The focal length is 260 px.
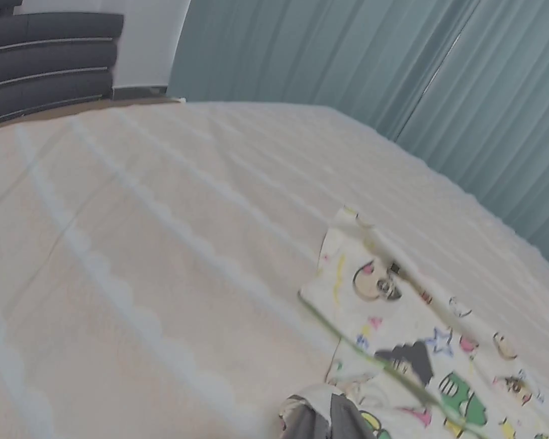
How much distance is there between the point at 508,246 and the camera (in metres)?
0.584

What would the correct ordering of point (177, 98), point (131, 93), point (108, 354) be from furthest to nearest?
point (177, 98)
point (131, 93)
point (108, 354)

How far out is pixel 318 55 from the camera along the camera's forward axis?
1.350 metres

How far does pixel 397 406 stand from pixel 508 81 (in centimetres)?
152.0

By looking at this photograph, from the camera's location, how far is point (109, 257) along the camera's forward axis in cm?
17.6

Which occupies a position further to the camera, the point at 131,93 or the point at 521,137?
the point at 131,93

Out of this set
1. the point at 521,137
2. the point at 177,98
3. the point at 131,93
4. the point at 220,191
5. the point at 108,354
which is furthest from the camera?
the point at 177,98

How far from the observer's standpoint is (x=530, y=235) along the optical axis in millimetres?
1023

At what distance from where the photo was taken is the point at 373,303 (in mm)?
194

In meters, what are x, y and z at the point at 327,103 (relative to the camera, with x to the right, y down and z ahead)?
(0.274, -0.661, 1.412)

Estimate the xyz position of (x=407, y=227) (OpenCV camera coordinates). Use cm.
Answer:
(21.3, 0.8, 38.6)

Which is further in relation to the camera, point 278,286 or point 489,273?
point 489,273

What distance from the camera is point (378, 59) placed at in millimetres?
1190

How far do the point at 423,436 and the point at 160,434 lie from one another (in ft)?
0.511

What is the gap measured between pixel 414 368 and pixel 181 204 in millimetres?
249

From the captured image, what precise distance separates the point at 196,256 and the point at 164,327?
6.8cm

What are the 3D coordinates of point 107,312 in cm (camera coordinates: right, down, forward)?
(-10.4, 5.2, 14.2)

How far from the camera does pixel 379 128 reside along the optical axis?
1.300 metres

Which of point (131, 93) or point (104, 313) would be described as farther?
point (131, 93)

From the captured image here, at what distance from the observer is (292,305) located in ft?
0.625

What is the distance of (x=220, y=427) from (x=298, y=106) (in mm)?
949

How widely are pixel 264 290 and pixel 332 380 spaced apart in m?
0.084

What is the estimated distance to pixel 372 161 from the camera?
2.112 feet
